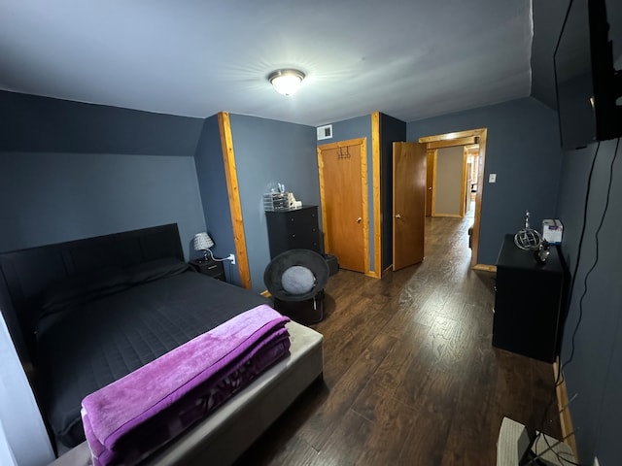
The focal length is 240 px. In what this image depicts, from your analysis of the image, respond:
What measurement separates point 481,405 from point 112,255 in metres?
3.51

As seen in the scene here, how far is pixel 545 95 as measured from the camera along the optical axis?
2480 mm

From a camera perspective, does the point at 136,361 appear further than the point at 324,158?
No

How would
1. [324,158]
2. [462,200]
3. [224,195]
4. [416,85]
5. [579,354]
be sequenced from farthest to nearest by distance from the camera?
1. [462,200]
2. [324,158]
3. [224,195]
4. [416,85]
5. [579,354]

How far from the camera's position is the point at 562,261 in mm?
1954

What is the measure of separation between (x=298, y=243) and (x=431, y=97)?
2.26 m

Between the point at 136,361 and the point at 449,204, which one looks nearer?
the point at 136,361

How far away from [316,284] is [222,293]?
94cm

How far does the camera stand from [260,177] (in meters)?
3.11

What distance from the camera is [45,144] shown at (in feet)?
7.06

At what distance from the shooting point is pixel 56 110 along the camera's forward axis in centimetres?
202

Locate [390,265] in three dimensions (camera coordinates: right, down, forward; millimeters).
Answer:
(1269, 522, 3875)

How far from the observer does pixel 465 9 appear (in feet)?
3.95

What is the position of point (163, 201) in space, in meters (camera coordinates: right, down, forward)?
(-1.82, -0.39, 2.98)

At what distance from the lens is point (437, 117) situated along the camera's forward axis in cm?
356

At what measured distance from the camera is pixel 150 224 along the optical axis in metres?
2.90

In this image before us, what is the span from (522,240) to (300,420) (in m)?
2.56

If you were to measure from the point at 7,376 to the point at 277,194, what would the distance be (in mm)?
2570

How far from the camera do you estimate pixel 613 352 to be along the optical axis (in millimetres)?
935

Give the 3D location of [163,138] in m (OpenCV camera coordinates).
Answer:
(-1.68, -1.08, 2.76)

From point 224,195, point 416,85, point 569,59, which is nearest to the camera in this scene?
point 569,59

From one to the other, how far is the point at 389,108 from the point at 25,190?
3.75 m

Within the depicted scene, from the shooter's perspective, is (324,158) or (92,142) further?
(324,158)
